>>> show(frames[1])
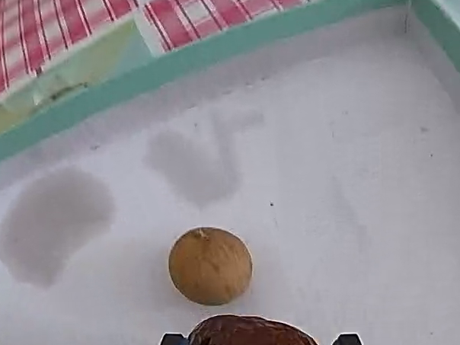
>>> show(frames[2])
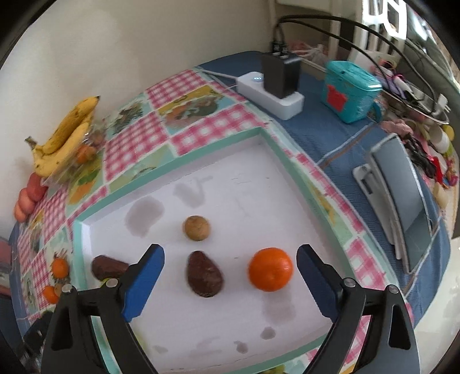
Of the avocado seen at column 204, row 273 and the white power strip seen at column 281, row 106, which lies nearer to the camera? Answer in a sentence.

The avocado sits closer.

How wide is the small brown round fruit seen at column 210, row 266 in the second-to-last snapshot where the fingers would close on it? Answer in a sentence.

I'd estimate 1.1 inches.

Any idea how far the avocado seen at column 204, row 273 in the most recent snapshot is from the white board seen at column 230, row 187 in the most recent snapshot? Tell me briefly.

Roughly 3.9 inches.

